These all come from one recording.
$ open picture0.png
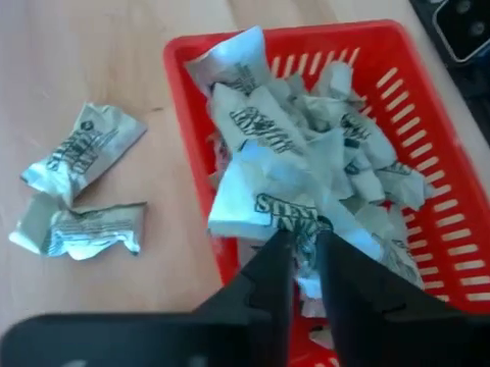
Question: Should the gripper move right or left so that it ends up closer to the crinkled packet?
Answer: left

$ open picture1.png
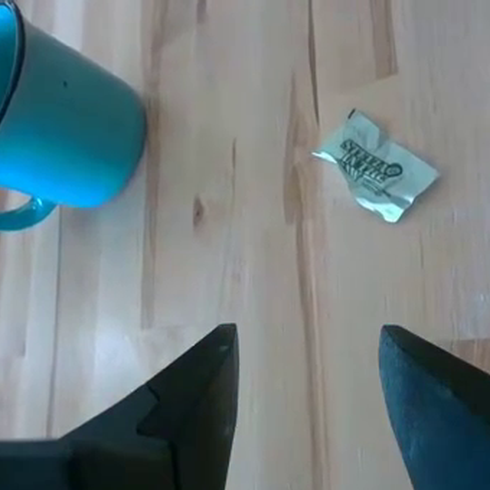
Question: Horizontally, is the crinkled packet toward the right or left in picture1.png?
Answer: right

